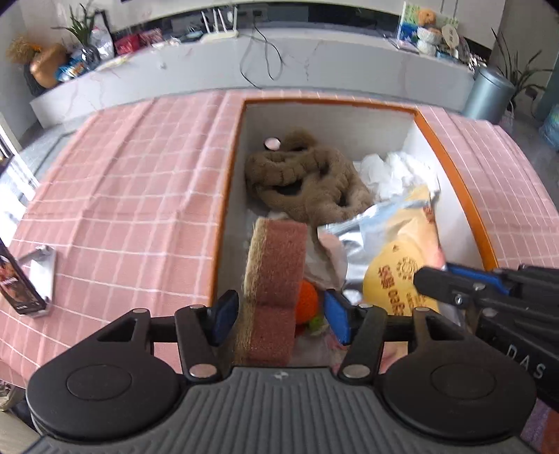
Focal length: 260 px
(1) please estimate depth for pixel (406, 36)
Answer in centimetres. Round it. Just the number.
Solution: 112
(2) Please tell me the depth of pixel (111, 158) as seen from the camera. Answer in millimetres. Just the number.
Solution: 399
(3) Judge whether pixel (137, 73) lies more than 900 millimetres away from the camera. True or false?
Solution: true
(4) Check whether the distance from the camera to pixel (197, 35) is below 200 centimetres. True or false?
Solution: true
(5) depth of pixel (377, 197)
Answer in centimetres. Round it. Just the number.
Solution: 27
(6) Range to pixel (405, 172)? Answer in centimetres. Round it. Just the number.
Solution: 26
